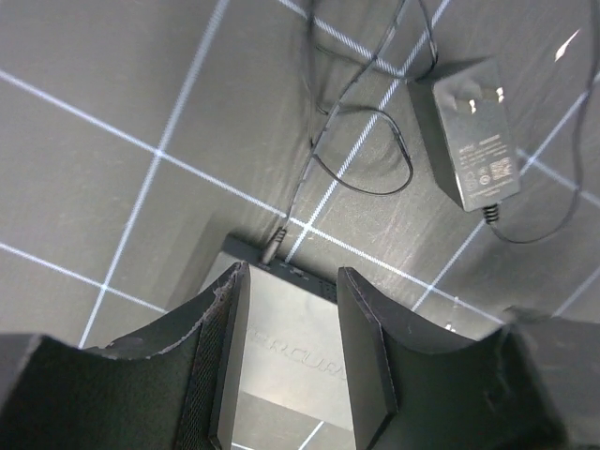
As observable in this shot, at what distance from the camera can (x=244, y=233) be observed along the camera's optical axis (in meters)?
0.25

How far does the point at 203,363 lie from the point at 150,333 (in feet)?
0.04

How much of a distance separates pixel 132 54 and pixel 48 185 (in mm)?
98

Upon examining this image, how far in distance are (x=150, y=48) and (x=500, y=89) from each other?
0.18 m

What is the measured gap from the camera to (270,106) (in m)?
0.21

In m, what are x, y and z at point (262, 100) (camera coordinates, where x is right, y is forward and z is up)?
(-0.022, 0.213, 0.073)

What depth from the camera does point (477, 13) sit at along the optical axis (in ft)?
0.65

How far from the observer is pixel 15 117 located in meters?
0.21

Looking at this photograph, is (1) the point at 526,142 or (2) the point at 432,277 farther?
(2) the point at 432,277

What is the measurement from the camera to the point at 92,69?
20.3cm

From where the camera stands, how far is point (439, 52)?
206 mm

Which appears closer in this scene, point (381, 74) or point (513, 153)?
point (513, 153)

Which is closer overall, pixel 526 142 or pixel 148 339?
pixel 148 339

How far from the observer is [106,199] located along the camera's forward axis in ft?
0.76

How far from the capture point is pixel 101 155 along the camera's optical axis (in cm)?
22.2

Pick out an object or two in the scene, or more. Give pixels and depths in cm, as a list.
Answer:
- power adapter [473, 136]: 18.3 cm

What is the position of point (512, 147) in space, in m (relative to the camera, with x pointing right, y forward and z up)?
(0.108, 0.187, 0.041)

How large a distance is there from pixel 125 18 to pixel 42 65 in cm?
5.4
